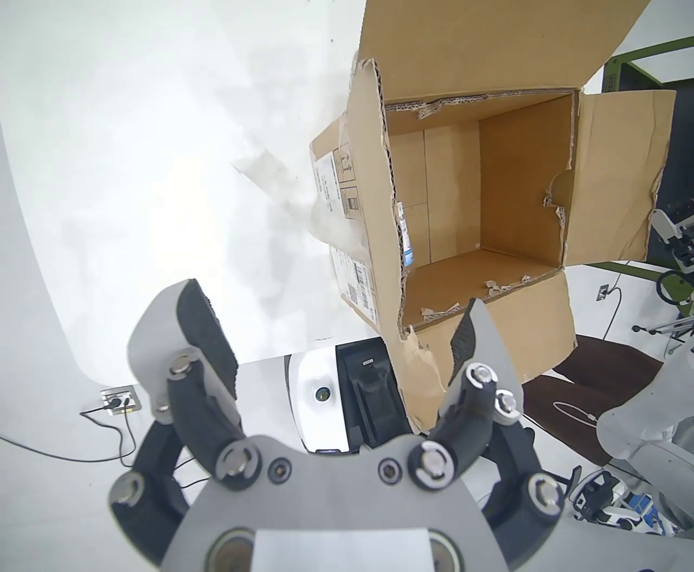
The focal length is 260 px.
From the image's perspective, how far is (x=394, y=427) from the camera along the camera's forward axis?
955mm

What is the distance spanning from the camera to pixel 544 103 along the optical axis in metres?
0.320

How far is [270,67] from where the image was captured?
0.312 metres

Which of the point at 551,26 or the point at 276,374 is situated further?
the point at 276,374

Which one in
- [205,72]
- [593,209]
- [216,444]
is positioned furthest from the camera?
[593,209]

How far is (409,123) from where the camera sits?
31.2 cm

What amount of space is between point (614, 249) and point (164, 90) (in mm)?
664

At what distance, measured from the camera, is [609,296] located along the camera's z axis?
6.059ft

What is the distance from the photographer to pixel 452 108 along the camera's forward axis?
0.927 feet

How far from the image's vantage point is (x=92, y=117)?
0.270m

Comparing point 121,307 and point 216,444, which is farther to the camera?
point 121,307

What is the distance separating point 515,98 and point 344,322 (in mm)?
385

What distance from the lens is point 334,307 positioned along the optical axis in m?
0.448

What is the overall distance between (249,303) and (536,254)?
46.2cm

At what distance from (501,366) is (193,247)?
0.374 metres

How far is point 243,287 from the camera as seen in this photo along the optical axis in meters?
0.388

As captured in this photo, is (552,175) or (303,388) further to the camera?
(303,388)

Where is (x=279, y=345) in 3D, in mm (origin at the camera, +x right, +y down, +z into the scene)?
(-98, 95, 436)

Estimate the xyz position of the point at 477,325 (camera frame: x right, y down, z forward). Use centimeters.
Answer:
(6.0, 1.5, 10.9)

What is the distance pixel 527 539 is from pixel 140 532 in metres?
0.095

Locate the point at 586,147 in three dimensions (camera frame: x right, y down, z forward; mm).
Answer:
(323, -184, 308)

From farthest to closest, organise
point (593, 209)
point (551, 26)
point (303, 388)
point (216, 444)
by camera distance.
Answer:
point (303, 388), point (593, 209), point (551, 26), point (216, 444)

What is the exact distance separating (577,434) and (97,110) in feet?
4.195
